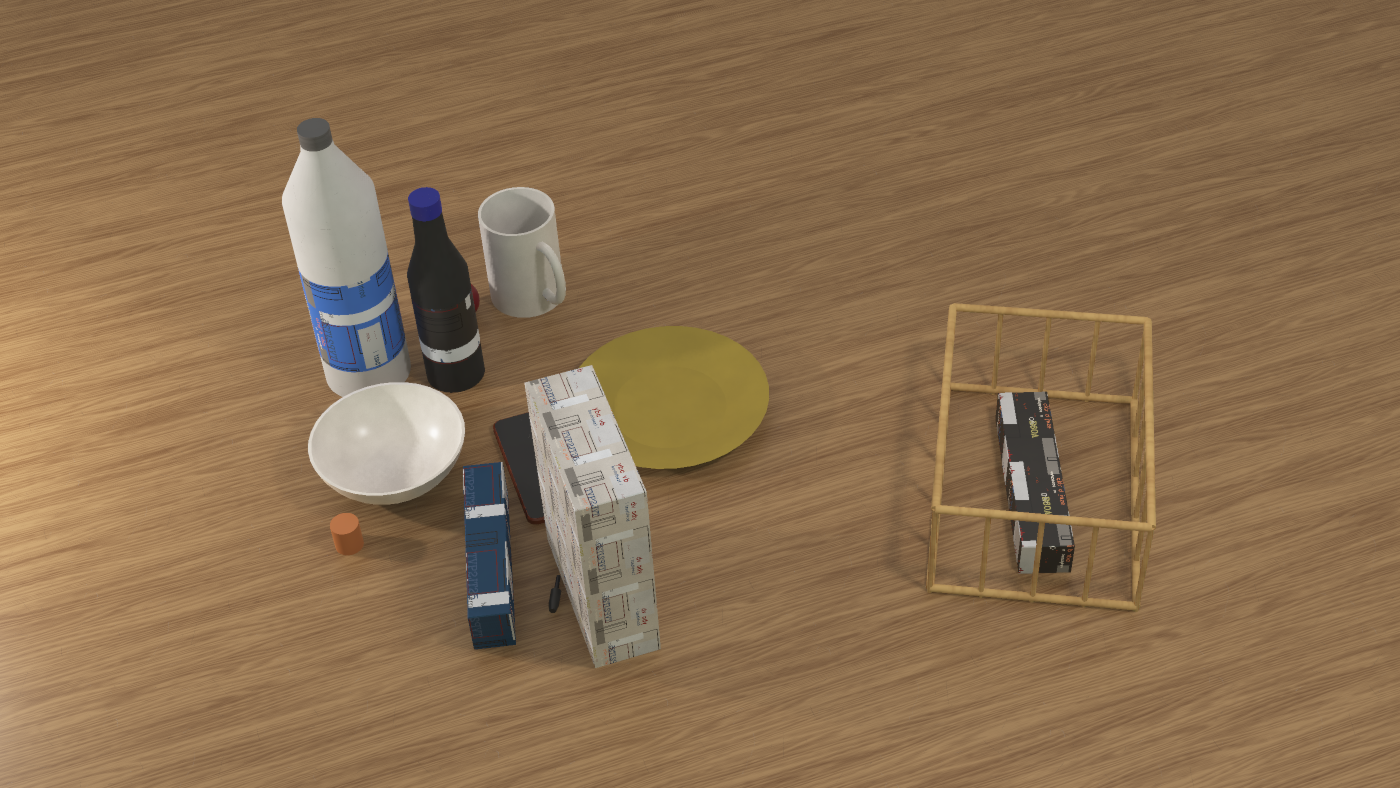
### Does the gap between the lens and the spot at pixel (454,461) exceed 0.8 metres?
Yes

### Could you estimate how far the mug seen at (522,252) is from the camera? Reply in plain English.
The mug seen at (522,252) lies at roughly 1.96 metres from the camera.

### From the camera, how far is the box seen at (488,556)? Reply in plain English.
From the look of it, the box seen at (488,556) is 1.73 metres from the camera.

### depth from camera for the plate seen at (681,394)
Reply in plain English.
The plate seen at (681,394) appears at a camera distance of 1.92 metres.

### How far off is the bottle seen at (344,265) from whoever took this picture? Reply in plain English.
In camera coordinates, the bottle seen at (344,265) has a depth of 1.81 metres.

